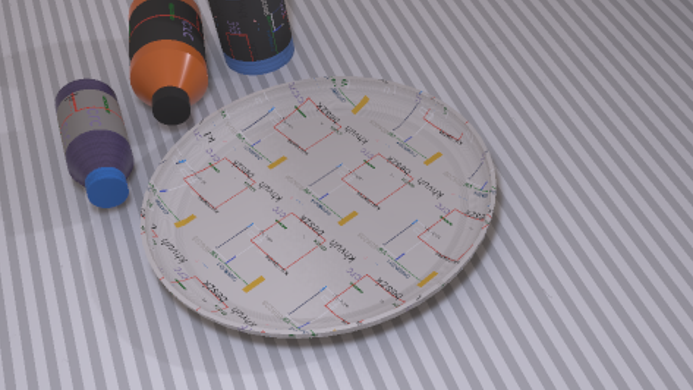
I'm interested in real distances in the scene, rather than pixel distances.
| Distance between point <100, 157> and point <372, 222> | 8.4 in |
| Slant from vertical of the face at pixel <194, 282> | 69 degrees |
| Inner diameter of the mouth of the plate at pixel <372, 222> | 10.1 in |
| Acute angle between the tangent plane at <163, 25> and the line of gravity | 81 degrees |
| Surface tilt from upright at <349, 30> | 90 degrees |
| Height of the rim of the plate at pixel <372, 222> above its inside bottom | 0.7 in |
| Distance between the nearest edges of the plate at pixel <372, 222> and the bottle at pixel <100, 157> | 0.6 in |
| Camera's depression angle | 45 degrees |
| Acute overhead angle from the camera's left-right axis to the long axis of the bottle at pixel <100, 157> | 72 degrees |
